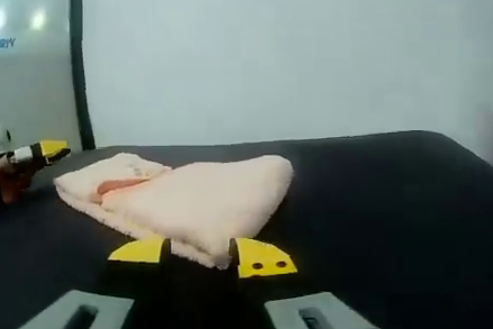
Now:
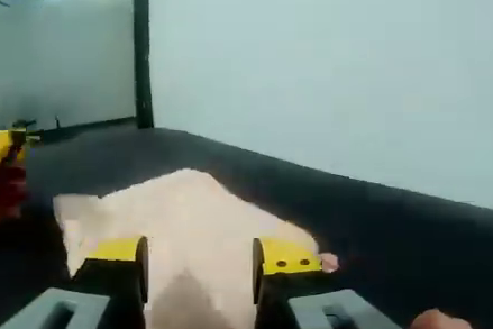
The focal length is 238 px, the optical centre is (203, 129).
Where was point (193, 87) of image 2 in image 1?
[121, 111]
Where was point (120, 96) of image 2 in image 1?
[66, 128]
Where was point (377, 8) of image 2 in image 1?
[233, 31]
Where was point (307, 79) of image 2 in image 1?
[193, 89]
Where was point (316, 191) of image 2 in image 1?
[203, 156]
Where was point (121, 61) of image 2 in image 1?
[65, 99]
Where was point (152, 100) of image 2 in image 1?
[92, 128]
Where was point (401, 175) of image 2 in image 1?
[271, 138]
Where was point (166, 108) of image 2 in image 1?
[104, 132]
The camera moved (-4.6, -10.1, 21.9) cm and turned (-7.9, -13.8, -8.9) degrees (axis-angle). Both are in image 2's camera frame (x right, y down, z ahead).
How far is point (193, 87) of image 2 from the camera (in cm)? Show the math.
Match in image 1: (121, 111)
Lens distortion: small
With the camera's turn undone = (121, 111) rotated by (7.9, 13.8, 8.9) degrees = (186, 71)
Disparity in y = 71 - 87 = -16 px
Pixels from centre = 71 - 129 = -58 px
Depth = (focal length * move down - pixels from centre * move ahead) / disparity = (238 * (-10.1) - (-58) * 21.9) / (-16) = (-2403.8 - (-1270.2)) / (-16) = -1133.6 / (-16) = 70.8 cm
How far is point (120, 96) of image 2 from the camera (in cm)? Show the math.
Match in image 1: (66, 128)
Lens distortion: too large to triangulate
Estimated depth ≈ 86.0 cm
